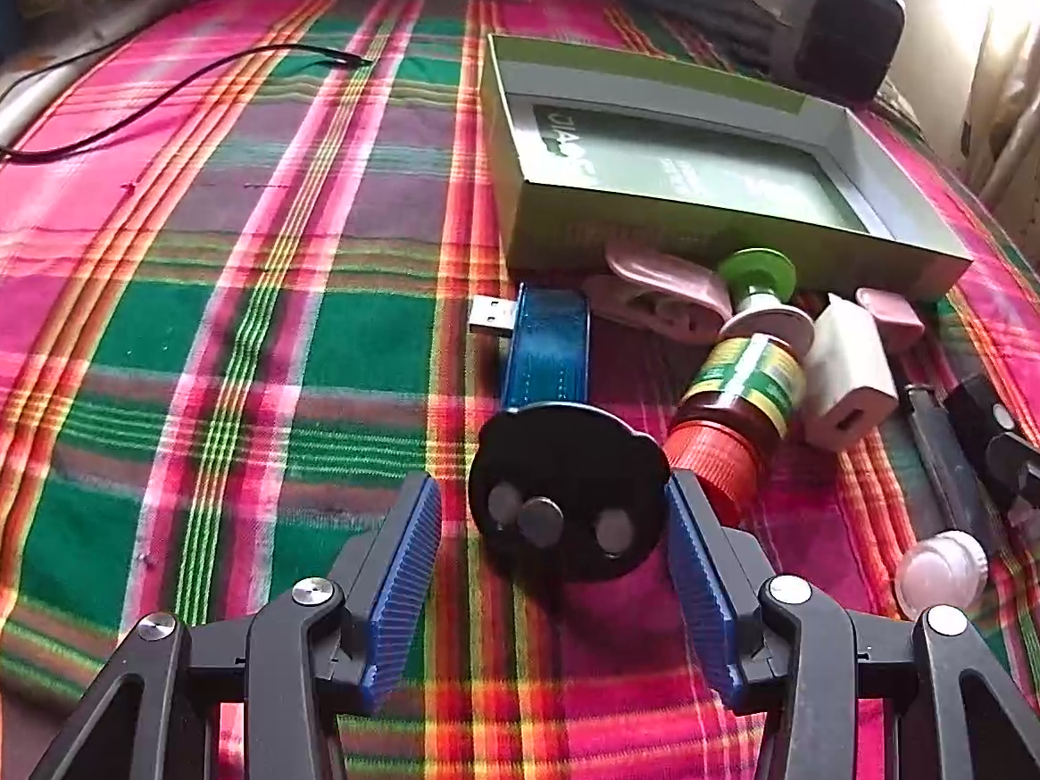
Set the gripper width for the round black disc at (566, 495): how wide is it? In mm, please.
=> Looks like 44 millimetres.
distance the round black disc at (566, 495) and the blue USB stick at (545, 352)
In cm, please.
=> Roughly 4.6 centimetres.
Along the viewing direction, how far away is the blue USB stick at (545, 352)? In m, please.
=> 0.149 metres.
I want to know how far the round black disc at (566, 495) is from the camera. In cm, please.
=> About 11.4 centimetres.
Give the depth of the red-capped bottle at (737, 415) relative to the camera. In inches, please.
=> Roughly 5.1 inches from the viewpoint.
